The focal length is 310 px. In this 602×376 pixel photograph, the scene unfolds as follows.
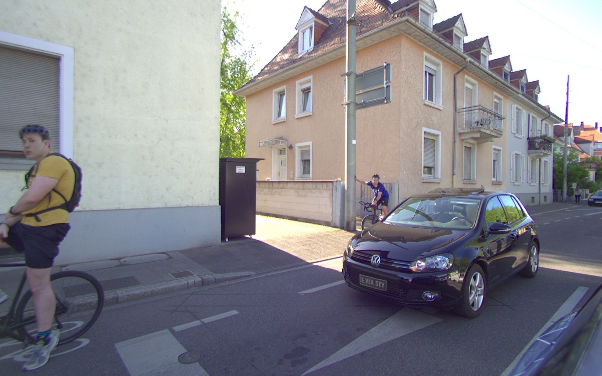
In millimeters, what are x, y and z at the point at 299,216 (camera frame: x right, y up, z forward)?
(84, -1142, 11460)

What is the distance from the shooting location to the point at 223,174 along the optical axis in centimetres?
754

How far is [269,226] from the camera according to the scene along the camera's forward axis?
978cm

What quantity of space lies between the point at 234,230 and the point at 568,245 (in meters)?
8.67

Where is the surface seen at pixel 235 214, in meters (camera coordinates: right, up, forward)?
(-1.49, -0.70, 7.52)

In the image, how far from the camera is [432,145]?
14026 mm

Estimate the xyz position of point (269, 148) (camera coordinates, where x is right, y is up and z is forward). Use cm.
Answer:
(-169, 213, 1891)

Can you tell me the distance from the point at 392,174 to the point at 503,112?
12357mm

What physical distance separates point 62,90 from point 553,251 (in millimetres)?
10697

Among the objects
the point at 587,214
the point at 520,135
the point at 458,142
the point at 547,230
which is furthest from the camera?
the point at 520,135

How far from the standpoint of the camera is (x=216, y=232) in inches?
281

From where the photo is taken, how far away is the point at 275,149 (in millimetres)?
18592

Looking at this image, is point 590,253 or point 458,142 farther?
point 458,142

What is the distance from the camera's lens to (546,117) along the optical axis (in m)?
26.3

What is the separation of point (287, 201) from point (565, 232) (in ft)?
31.3

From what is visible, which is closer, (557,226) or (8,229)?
(8,229)

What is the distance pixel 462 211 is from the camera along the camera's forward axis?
6.24 meters

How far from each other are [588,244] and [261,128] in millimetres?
15871

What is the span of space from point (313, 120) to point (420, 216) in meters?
11.0

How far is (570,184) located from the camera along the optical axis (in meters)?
31.5

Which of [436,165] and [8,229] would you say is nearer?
[8,229]

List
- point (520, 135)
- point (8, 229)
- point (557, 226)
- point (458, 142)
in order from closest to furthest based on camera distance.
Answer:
point (8, 229) < point (557, 226) < point (458, 142) < point (520, 135)

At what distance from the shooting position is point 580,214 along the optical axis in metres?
17.4
